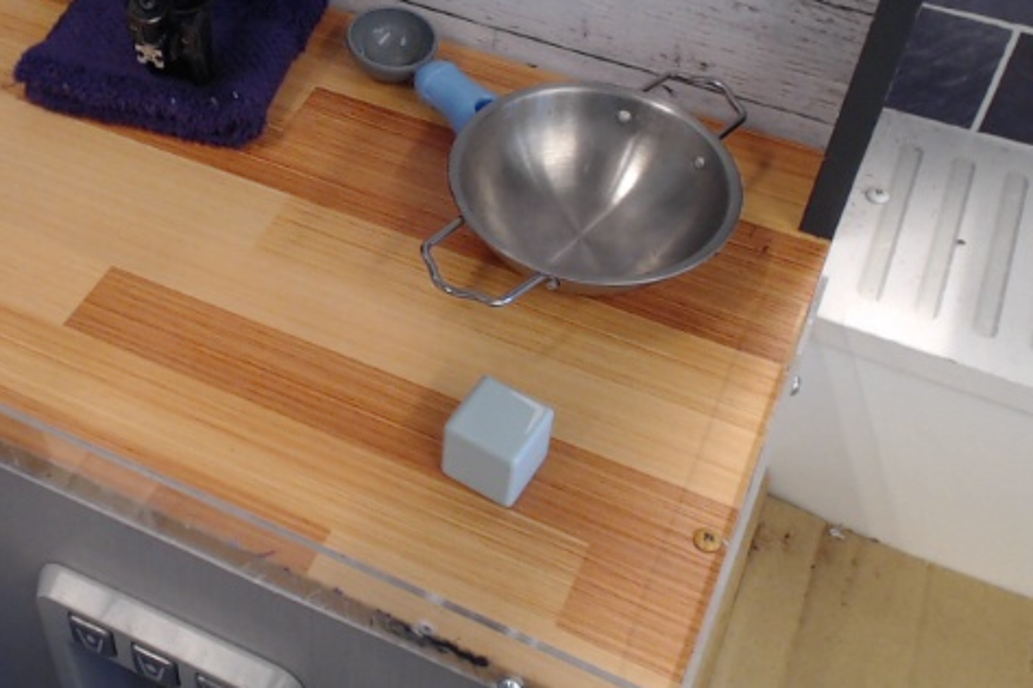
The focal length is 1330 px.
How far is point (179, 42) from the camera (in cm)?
47.8
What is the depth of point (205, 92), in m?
0.506
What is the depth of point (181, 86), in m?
0.515
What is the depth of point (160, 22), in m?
0.458
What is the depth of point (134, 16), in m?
0.476
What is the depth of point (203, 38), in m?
0.477
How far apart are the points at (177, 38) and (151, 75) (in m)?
0.034
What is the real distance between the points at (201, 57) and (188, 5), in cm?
2.0
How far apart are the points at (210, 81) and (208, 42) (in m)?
0.023
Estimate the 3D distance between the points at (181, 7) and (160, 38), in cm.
1.5
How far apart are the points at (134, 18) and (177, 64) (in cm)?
2.4
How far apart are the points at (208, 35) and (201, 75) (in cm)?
1.7
